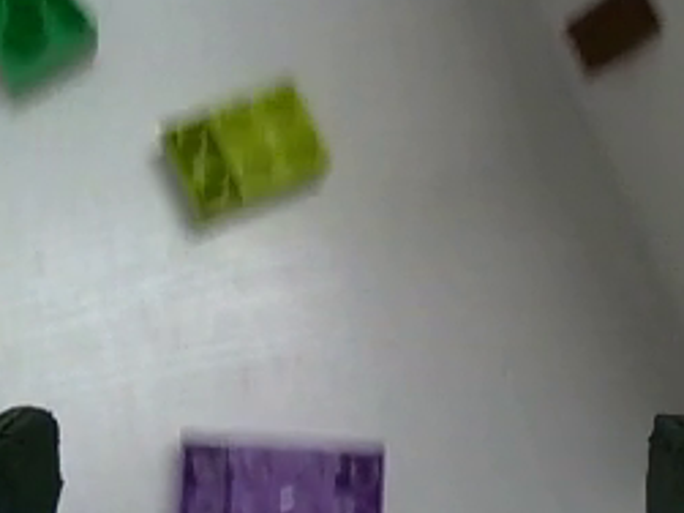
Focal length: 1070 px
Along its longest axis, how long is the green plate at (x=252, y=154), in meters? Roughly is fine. It comes to about 0.05 m.
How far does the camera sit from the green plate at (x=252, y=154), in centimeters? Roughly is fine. It's about 34 cm away.
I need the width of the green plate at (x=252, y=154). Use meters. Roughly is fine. 0.03 m or so.
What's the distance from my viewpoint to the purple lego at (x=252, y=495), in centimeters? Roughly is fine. About 32 cm from the camera.
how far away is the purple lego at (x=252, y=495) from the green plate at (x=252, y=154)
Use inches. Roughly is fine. About 4 in.
